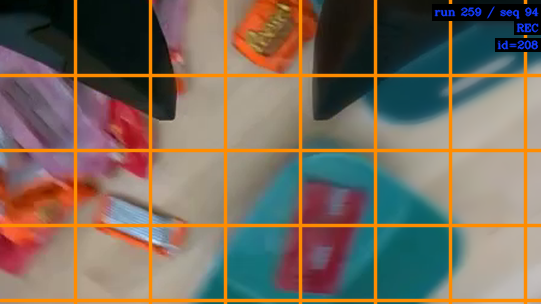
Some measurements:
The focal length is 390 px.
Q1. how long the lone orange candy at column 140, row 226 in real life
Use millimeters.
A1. 79 millimetres

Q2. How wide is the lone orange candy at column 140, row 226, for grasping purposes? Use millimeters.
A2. 34 millimetres

